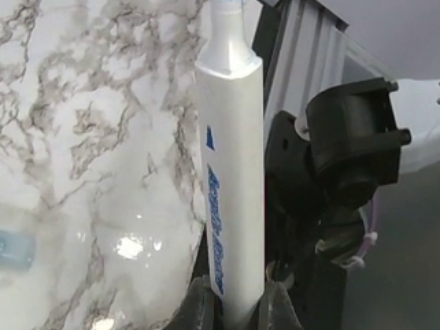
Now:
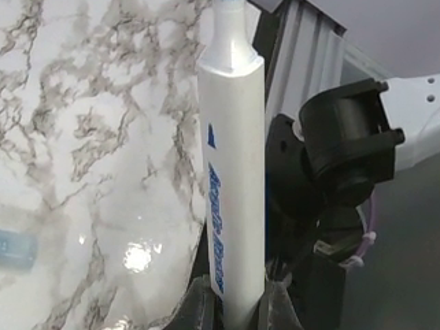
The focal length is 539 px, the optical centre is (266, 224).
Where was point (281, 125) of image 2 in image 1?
[283, 122]
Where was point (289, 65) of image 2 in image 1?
[291, 60]
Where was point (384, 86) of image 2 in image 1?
[394, 86]
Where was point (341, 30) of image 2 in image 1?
[343, 26]
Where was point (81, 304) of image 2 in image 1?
[80, 306]
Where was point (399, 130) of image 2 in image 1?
[406, 131]
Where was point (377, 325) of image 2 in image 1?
[378, 326]
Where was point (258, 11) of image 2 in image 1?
[260, 5]
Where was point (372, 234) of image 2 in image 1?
[373, 235]
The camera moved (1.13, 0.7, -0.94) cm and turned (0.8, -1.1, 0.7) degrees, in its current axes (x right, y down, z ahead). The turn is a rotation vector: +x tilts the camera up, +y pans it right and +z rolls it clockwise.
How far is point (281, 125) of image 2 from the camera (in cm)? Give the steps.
Same point in image 1: (283, 122)
Lens distortion: small
Without the rotation = (283, 122) rotated by (-0.8, 1.1, -0.7) degrees = (292, 129)
Shift in x = 292 - 281 = 11 px
Pixels from centre = 292 - 266 = 26 px
Depth = (focal length * move right - pixels from centre * move ahead) / shift = (539 * 1.13 - 26 * (-0.94)) / 11 = (609.07 - (-24.44)) / 11 = 633.51 / 11 = 57.6 cm
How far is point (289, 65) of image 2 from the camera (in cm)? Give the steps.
Same point in image 1: (291, 60)
Lens distortion: small
Without the rotation = (291, 60) rotated by (-0.8, 1.1, -0.7) degrees = (299, 68)
Shift in x = 299 - 289 = 10 px
Pixels from centre = 299 - 266 = 33 px
Depth = (focal length * move right - pixels from centre * move ahead) / shift = (539 * 1.13 - 33 * (-0.94)) / 10 = (609.07 - (-31.02)) / 10 = 640.09 / 10 = 64.0 cm
